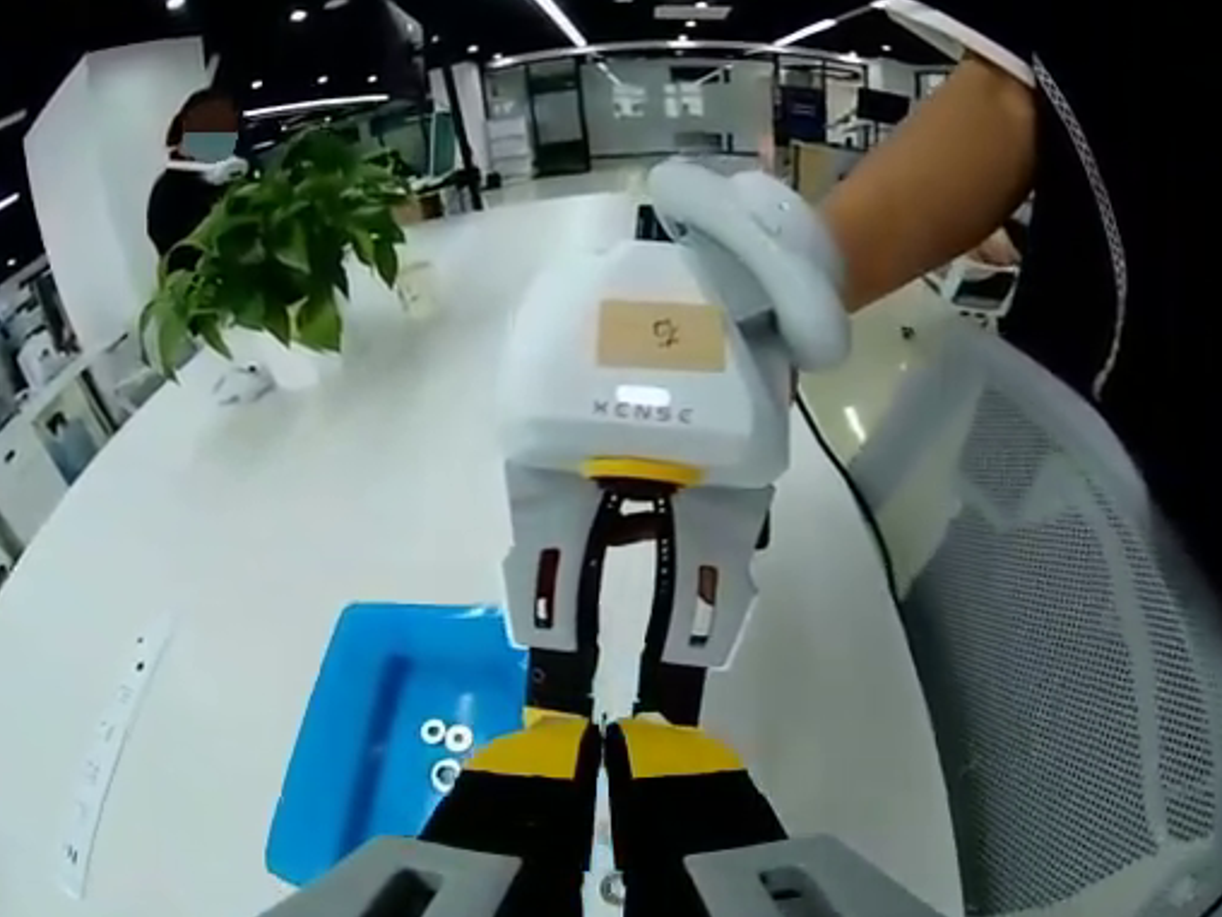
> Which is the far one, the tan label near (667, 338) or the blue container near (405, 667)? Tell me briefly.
The blue container, I'd say.
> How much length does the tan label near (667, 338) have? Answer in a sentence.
It measures roughly 25 millimeters.
